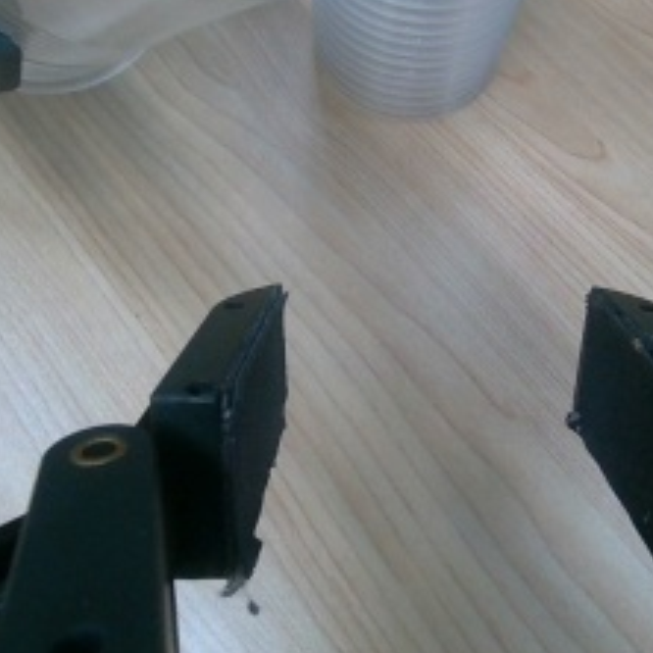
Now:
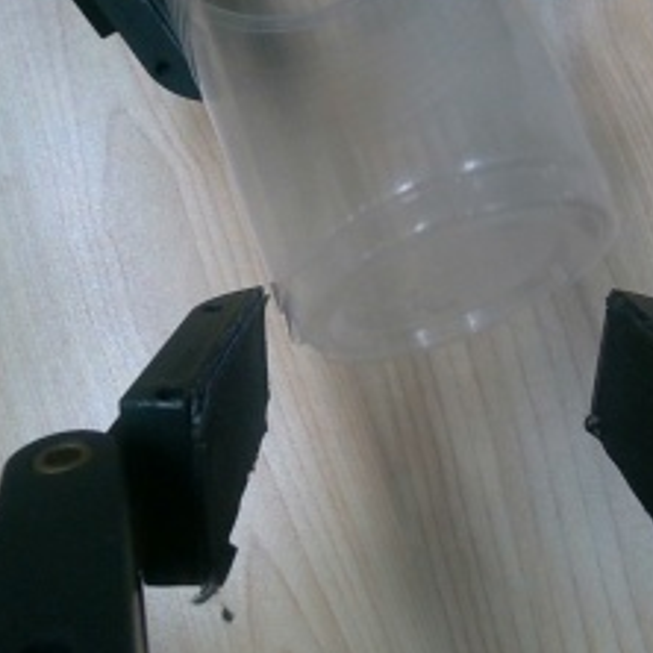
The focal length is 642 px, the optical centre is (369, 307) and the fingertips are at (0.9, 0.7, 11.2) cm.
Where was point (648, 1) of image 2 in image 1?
[326, 83]
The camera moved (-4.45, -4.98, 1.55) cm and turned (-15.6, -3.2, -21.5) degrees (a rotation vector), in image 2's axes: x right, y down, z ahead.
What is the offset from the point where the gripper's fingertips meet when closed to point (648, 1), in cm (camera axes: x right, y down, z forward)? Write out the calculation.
Same point in image 1: (326, 83)
Lens distortion: small
Without the rotation = (326, 83) rotated by (15.6, 3.2, 21.5) degrees = (491, -129)
Shift in x = 491 - 648 = -157 px
Pixels from centre = 491 - 369 = 122 px
Depth = (focal length * move right - pixels from centre * move ahead) / shift = (642 * (-4.45) - 122 * 1.55) / (-157) = (-2856.9 - 189.1) / (-157) = -3046 / (-157) = 19.4 cm
Right of the camera ≈ 8.5 cm
Down from the camera ≈ -9.4 cm
Offset = (right, down, depth) - fingertips = (8.5, -9.4, 19.4) - (0.9, 0.7, 11.2) = (7.6, -10.1, 8.2) cm
Is that point where the fingertips would close? no
